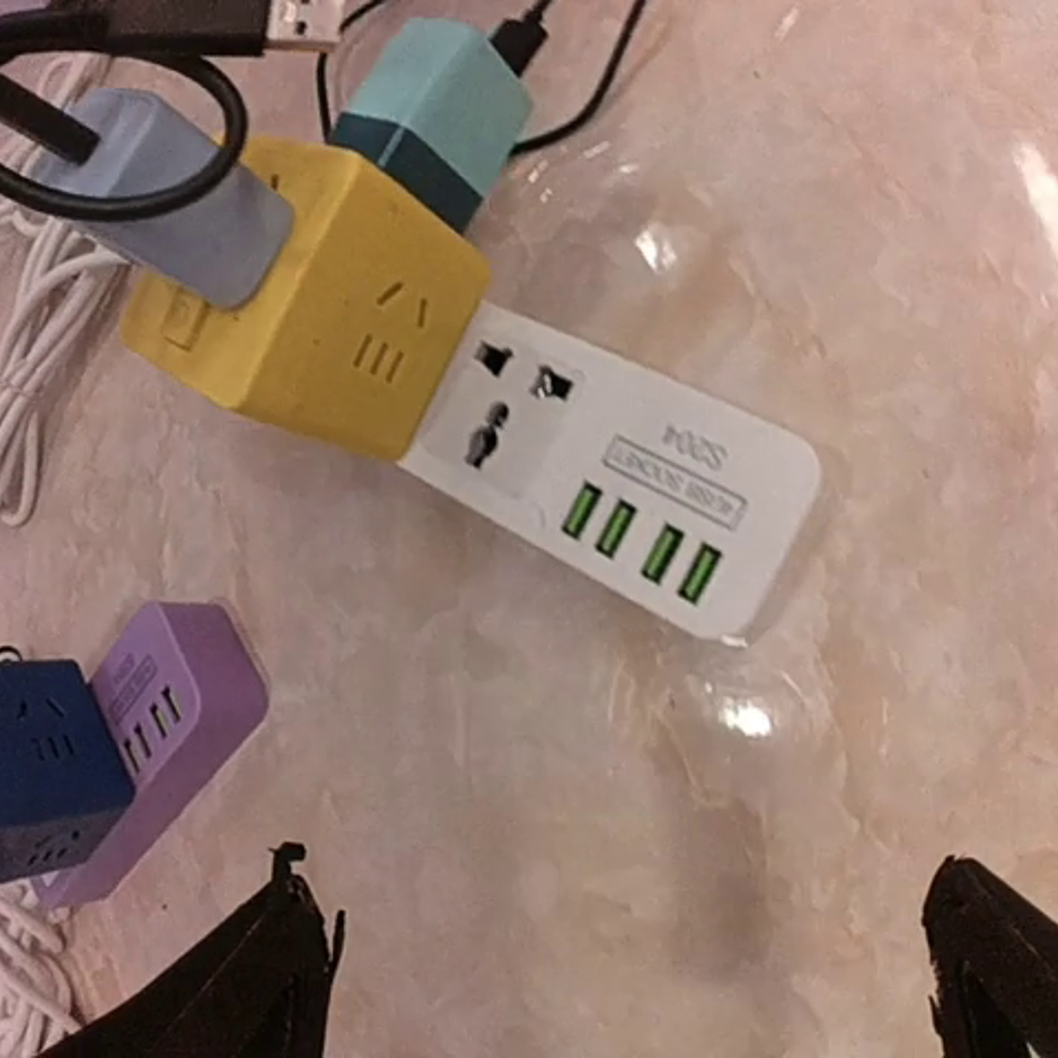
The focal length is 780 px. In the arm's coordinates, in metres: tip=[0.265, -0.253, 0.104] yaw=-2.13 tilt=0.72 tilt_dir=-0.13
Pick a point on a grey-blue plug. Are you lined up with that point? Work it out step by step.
Grey-blue plug: pixel (162, 166)
Where the gripper would land if lowered vertically: (759, 798)
Offset right in the picture ≈ -0.068 m
Offset up in the picture ≈ 0.114 m
Picture right, in the arm's axes = (cos(yaw), sin(yaw)) = (cos(-2.13), sin(-2.13)) = (-0.531, -0.848)
Picture up, in the arm's axes = (-sin(yaw), cos(yaw)) = (0.848, -0.531)
Move = offset right × picture right + offset up × picture up = -0.068 × (-0.531, -0.848) + 0.114 × (0.848, -0.531) = (0.133, -0.003) m
Target = tip + move = (0.265, -0.253) + (0.133, -0.003) = (0.398, -0.256) m
Length of the move = √(0.133² + (-0.003)²) = 0.133 m
Lined up (within 0.02 m)? 0.133 ≥ 0.02, so no
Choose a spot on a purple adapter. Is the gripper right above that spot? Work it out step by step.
Purple adapter: pixel (148, 739)
Where the gripper would land if lowered vertically: (759, 798)
Offset right in the picture ≈ -0.190 m
Offset up in the picture ≈ 0.009 m
Picture right, in the arm's axes = (cos(yaw), sin(yaw)) = (cos(-2.13), sin(-2.13)) = (-0.531, -0.848)
Picture up, in the arm's axes = (-sin(yaw), cos(yaw)) = (0.848, -0.531)
Move = offset right × picture right + offset up × picture up = -0.190 × (-0.531, -0.848) + 0.009 × (0.848, -0.531) = (0.109, 0.156) m
Target = tip + move = (0.265, -0.253) + (0.109, 0.156) = (0.374, -0.097) m
Length of the move = √(0.109² + 0.156²) = 0.190 m
Lined up (within 0.02 m)? 0.190 ≥ 0.02, so no
